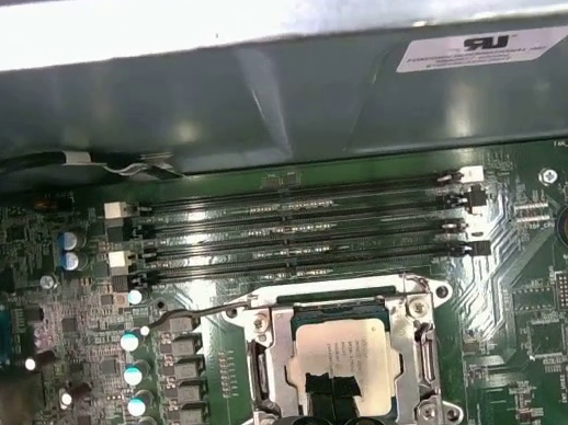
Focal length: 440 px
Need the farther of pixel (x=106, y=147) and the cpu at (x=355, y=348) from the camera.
The cpu at (x=355, y=348).

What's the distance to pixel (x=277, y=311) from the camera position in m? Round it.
0.19 m.

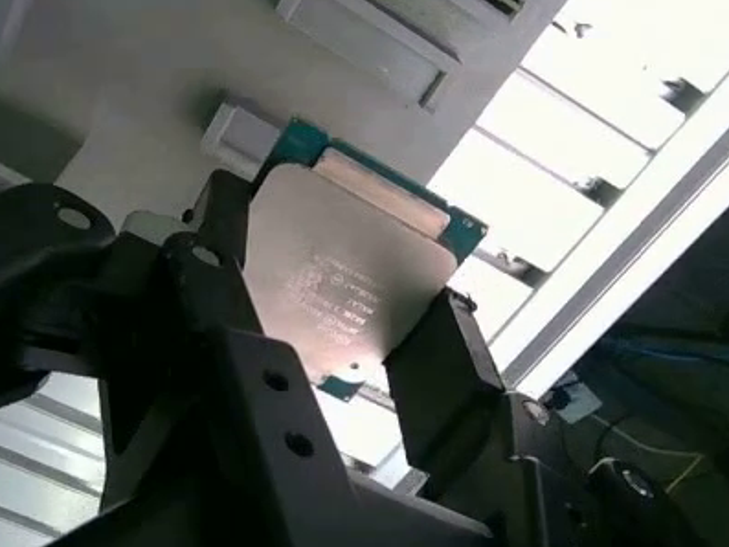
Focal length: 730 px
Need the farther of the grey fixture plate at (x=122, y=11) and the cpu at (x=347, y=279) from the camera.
The grey fixture plate.

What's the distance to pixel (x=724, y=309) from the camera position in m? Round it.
1.29 m.

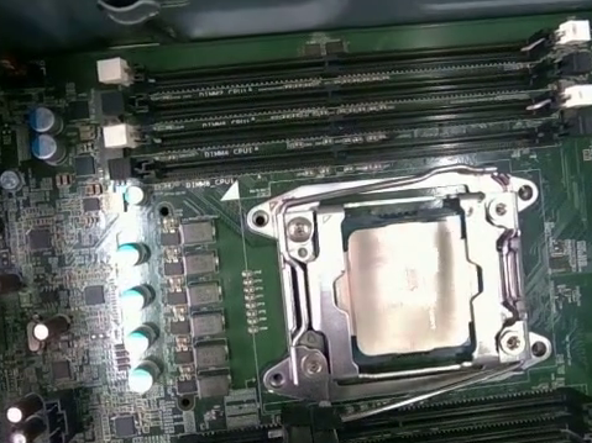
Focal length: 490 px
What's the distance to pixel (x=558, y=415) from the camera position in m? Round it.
0.18 m.

